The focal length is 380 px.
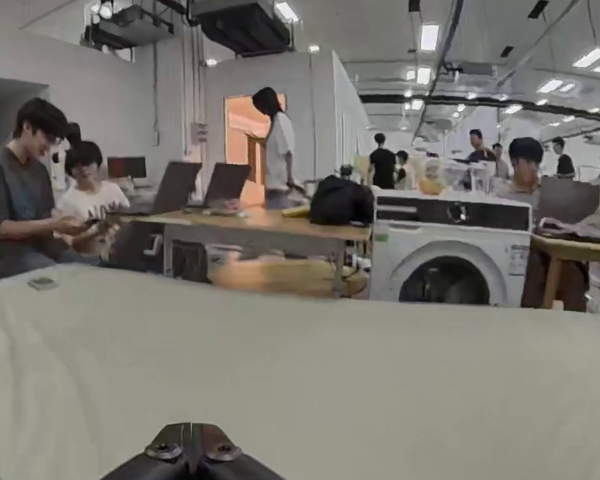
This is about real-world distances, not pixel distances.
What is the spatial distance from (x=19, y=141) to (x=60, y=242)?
50.9 centimetres

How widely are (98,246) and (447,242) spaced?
1644 millimetres

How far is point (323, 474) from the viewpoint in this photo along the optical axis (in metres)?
0.379

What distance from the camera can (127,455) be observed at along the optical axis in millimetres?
360

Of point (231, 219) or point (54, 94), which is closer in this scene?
point (231, 219)

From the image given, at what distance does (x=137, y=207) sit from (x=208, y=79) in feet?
18.613

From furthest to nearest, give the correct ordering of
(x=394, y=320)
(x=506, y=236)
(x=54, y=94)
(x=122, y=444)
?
1. (x=54, y=94)
2. (x=506, y=236)
3. (x=394, y=320)
4. (x=122, y=444)

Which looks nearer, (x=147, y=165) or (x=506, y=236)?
(x=506, y=236)

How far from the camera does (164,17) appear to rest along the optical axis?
18.427 feet

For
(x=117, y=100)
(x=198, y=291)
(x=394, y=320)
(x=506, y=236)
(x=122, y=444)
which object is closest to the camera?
(x=122, y=444)

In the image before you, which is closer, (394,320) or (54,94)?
(394,320)

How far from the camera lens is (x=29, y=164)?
4.525 ft

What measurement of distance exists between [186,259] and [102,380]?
1296 mm

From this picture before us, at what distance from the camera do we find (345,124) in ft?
22.447

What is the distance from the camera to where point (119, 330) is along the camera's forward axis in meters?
0.718

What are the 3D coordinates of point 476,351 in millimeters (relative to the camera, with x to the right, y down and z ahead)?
(379, 218, 737)

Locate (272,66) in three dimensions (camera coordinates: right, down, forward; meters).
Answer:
(-0.346, -2.965, 6.178)

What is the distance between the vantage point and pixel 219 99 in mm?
6368

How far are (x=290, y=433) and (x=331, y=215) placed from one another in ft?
3.126

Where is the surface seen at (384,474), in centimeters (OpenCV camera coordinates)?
(11.3, 26.0, 38.3)

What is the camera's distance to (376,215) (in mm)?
1368

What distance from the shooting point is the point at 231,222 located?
132.9 cm

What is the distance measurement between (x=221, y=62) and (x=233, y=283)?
18.633 feet
